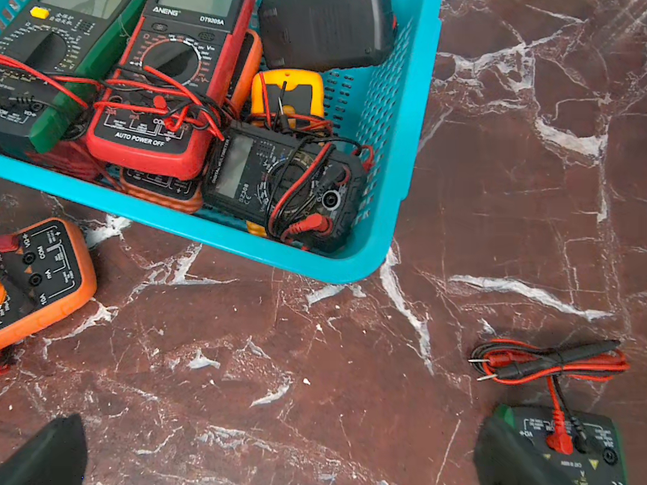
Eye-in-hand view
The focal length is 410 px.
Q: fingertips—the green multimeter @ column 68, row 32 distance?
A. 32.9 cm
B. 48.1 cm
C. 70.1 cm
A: A
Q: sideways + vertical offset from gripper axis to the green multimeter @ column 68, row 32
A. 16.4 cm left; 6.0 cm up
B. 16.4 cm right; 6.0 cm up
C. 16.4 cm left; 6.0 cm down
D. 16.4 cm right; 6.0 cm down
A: A
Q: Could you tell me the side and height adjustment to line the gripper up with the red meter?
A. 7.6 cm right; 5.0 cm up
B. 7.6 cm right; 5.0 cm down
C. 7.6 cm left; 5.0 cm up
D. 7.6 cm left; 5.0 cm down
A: C
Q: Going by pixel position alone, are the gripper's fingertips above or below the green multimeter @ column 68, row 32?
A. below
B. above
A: A
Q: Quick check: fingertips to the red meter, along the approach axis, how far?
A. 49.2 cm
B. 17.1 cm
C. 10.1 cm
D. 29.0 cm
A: D
